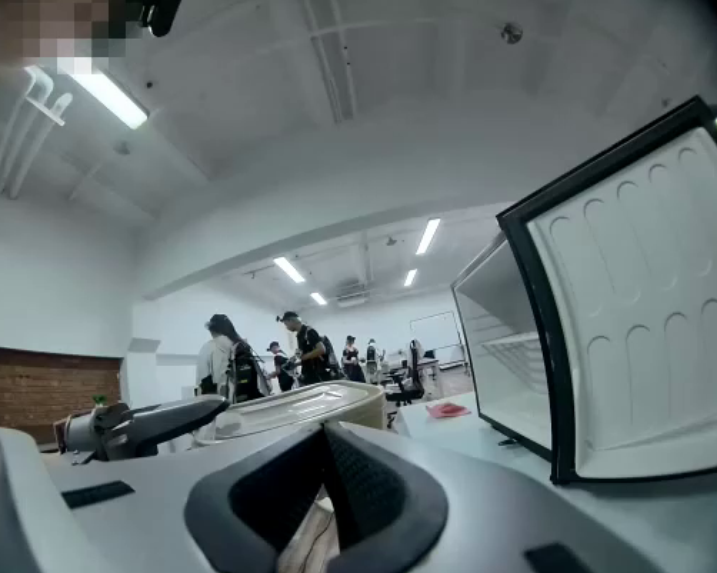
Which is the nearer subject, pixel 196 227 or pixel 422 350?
pixel 196 227

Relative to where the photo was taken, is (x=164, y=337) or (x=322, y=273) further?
(x=322, y=273)

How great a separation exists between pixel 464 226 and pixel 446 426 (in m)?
3.687

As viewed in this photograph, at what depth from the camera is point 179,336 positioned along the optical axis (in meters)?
2.348

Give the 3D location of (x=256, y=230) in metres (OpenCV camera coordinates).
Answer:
(-0.960, -0.555, 1.913)

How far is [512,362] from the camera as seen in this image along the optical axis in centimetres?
63.2

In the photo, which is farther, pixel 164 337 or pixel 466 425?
pixel 164 337

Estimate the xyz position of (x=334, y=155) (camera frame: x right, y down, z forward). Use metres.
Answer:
(-0.202, -1.310, 2.005)

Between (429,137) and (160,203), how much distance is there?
10.367 ft

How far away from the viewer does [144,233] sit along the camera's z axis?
2.032 metres

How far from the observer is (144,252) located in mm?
1983

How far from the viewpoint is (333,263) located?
4233 mm

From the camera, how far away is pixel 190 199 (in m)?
2.051

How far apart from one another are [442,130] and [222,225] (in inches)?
96.68

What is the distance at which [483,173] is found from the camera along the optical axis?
6.255 ft

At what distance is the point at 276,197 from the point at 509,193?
2.245m

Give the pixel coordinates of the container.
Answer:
[294, 409]

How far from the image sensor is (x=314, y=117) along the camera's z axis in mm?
1960
